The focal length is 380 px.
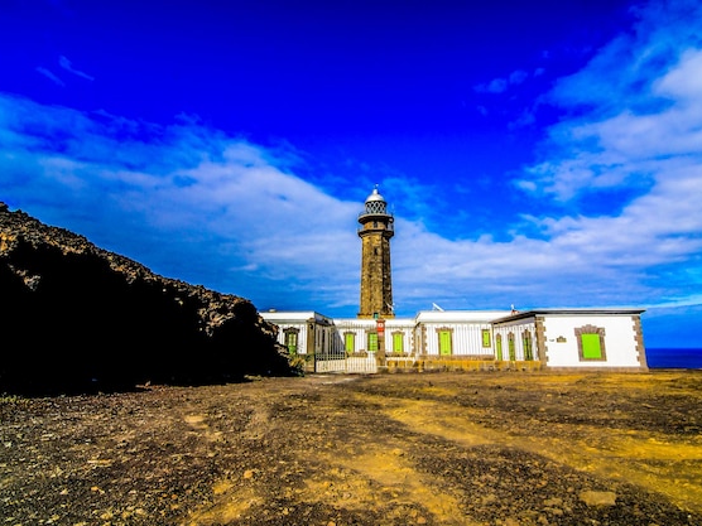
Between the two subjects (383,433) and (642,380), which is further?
(642,380)

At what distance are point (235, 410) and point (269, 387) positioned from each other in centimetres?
443

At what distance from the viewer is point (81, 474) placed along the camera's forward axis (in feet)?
13.7

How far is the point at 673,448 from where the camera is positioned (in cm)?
535

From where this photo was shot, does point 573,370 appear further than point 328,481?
Yes

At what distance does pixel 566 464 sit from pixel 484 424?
7.73 feet

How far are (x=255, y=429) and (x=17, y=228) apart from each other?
845 centimetres

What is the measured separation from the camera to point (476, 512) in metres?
3.43

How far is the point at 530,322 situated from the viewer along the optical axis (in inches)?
886

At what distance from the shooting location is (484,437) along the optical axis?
19.8ft

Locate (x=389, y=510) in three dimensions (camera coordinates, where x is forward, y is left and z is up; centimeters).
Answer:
(351, -36, -232)

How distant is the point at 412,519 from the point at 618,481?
2.56 meters

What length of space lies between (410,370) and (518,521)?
16407 millimetres

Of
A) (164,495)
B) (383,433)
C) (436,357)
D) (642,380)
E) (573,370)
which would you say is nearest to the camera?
(164,495)

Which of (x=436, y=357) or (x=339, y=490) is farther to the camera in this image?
(x=436, y=357)

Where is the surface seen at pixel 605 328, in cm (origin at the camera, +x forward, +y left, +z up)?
(2065, -1413, -367)

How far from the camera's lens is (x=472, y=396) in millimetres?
10484

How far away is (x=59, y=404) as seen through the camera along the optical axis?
25.1ft

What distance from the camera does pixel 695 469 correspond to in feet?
14.7

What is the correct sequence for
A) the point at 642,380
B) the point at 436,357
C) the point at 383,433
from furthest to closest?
the point at 436,357 > the point at 642,380 > the point at 383,433

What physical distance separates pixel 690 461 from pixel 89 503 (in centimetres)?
694

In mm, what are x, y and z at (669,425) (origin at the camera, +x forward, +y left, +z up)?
(6743, -5797, -2968)

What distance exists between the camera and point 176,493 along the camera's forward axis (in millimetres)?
3814
